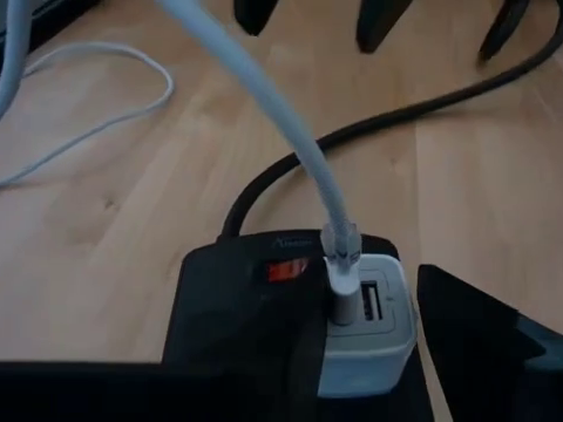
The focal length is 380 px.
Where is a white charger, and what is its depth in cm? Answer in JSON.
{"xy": [365, 322], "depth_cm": 10.0}
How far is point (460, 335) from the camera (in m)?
0.076
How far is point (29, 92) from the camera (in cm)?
24.1
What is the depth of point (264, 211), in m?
0.187
